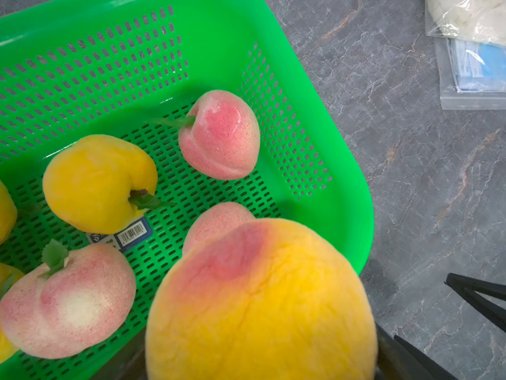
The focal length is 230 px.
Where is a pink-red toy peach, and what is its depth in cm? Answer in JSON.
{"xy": [221, 141], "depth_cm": 18.5}
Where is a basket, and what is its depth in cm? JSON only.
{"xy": [66, 71], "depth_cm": 17.7}
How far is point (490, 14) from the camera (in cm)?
30.3
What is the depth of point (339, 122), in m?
0.29
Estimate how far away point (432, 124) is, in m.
0.31
